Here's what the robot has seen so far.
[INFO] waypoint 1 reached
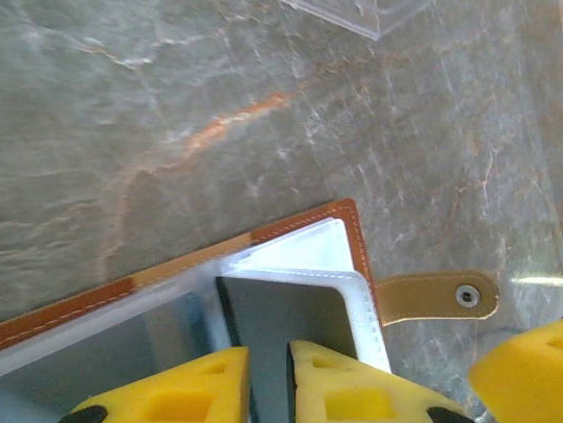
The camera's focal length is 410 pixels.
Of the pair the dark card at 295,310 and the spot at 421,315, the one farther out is the spot at 421,315.
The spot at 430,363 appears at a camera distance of 8.8 inches.
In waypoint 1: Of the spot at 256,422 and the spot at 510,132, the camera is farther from the spot at 510,132.
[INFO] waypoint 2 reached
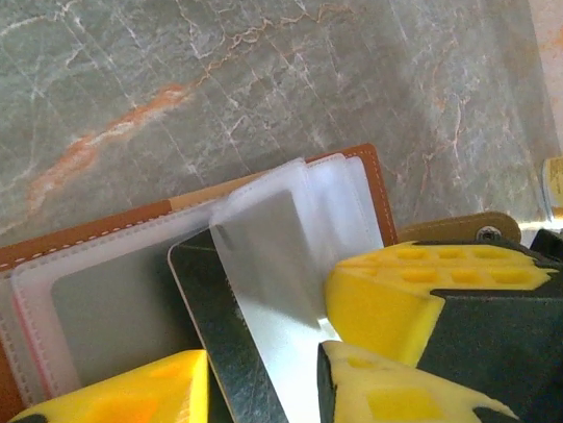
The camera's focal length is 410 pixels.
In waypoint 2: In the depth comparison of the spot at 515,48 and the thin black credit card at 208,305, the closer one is the thin black credit card at 208,305.
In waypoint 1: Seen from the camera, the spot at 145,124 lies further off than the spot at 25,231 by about 1.0 inches.
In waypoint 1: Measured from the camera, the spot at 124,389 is 2.7 inches away.
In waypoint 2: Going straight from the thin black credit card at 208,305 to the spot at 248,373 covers 0.9 inches.
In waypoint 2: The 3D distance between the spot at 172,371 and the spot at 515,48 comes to 18.3 inches.
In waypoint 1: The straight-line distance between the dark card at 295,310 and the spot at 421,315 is 4.0 inches.
